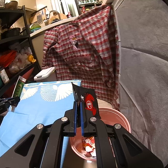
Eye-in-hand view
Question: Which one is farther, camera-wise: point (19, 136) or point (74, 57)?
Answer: point (74, 57)

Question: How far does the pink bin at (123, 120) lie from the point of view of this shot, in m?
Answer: 0.289m

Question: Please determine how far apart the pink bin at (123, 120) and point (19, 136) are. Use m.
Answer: 0.468m

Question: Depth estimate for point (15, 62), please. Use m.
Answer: 0.570m

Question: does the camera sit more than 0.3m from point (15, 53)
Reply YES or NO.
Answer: YES

